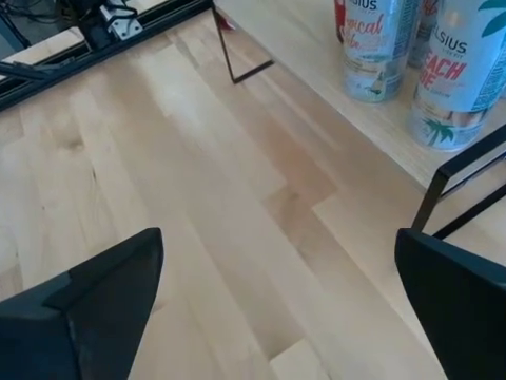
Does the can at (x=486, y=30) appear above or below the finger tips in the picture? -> above
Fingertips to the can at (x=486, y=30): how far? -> 18.6 cm
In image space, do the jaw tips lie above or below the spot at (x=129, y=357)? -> above
